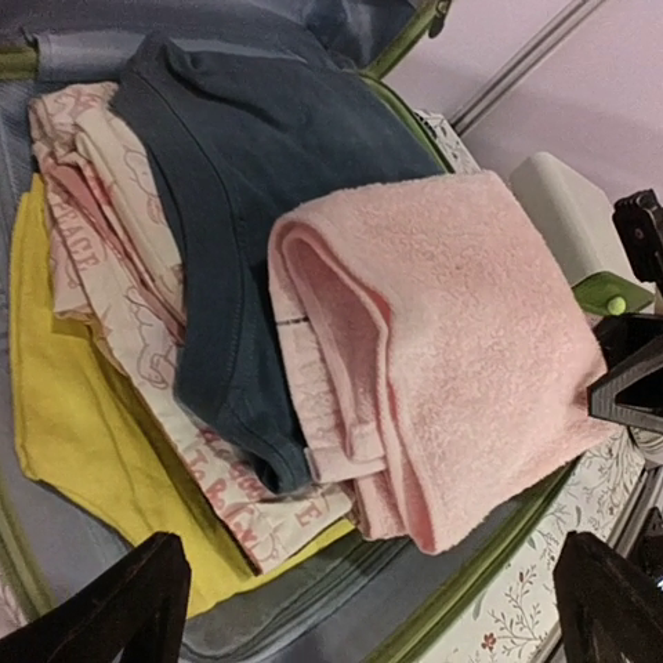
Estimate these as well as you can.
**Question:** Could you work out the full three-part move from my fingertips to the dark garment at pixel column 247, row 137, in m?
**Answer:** To get to the dark garment at pixel column 247, row 137: 0.070 metres left, 0.077 metres up and 0.200 metres forward.

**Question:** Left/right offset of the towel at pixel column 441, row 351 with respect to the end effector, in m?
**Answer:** 0.027 metres right, more or less.

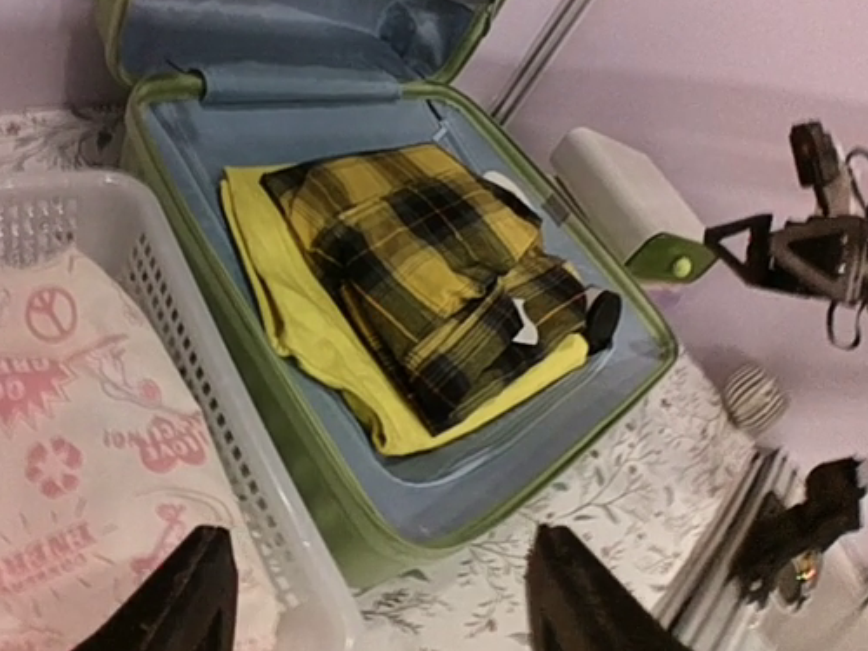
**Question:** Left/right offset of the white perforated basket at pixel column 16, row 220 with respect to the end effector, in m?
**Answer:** 0.241 metres left, more or less.

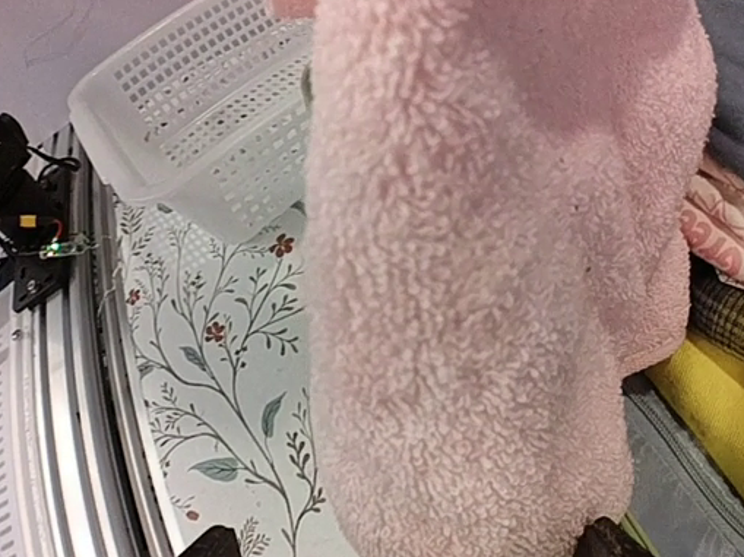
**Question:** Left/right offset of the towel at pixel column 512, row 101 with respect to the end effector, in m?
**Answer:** 0.014 metres right, more or less.

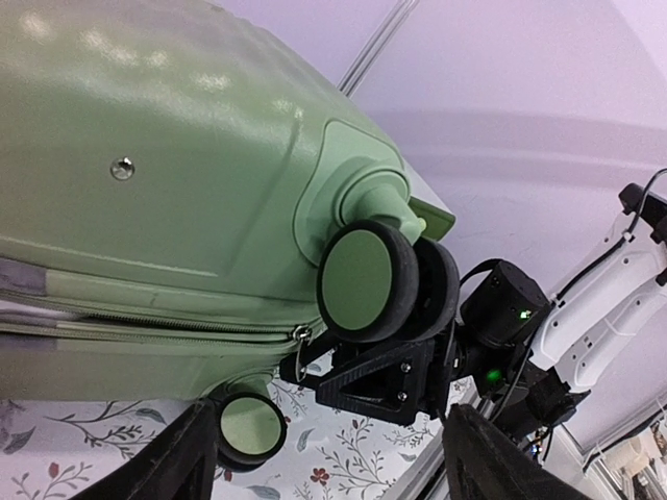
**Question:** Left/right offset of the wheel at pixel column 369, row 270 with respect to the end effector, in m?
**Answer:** 0.016 metres right, more or less.

